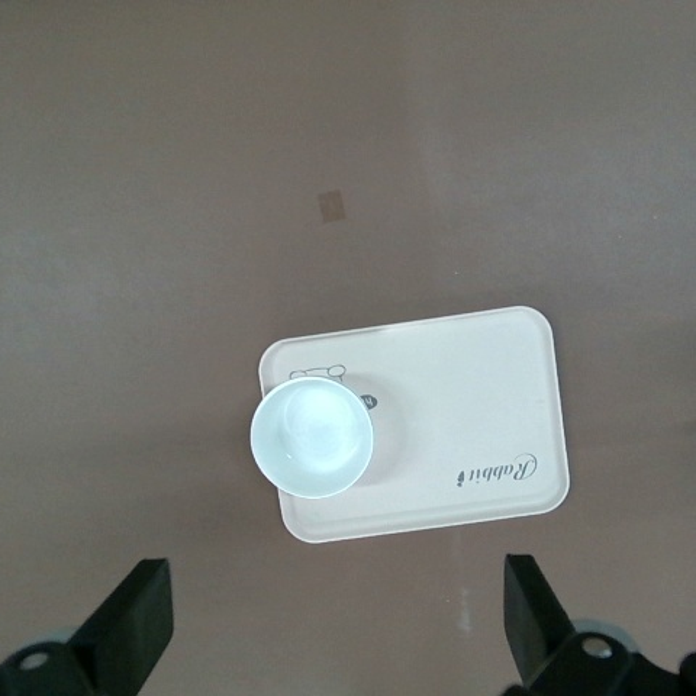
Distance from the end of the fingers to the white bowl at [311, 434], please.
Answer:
Estimated at 0.420 m.
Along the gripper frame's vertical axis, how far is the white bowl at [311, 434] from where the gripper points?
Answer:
It's 0.056 m down in the gripper's frame.
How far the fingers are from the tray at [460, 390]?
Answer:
0.433 m away.
